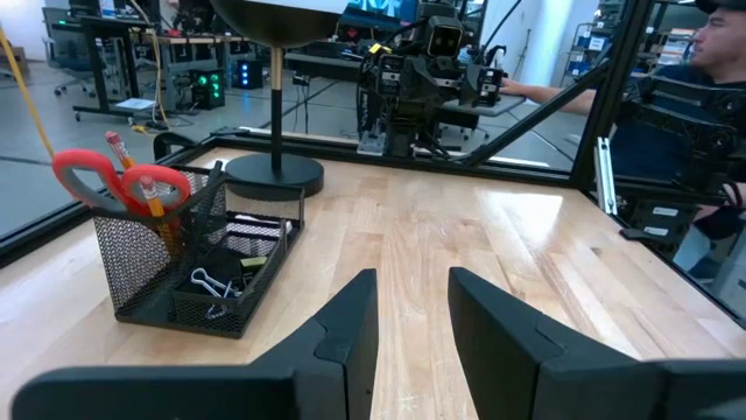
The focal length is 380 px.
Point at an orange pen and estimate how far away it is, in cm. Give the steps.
Pixel: (114, 140)
Opposite edges: (109, 130), (131, 167)
Span in pixels = sqrt((131 - 109)**2 + (167 - 130)**2) = 43 px
True span ~ 2.8 cm
Distance from the camera = focal length * true span / span in pixels = 380 * 2.8 / 43 = 24.7 cm
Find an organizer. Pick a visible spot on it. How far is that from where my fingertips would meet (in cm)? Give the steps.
Where the fingertips would meet: at (411, 279), depth ~ 11.0 cm
Organizer: at (229, 228), depth ~ 37.3 cm
Forward = object depth - fingertip depth = 37.3 - 11.0 = 26.3 cm
Right of the fingertips ~ -15.6 cm
Down from the fingertips ~ -0.5 cm
Straight-line distance = sqrt(forward**2 + right**2 + down**2) = sqrt(26.3**2 + (-15.6)**2 + (-0.5)**2) = 30.6 cm
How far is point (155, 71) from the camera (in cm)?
404.8
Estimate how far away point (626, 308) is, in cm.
39.2
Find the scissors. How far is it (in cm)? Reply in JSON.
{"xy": [74, 159], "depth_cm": 21.3}
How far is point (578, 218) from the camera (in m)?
0.603
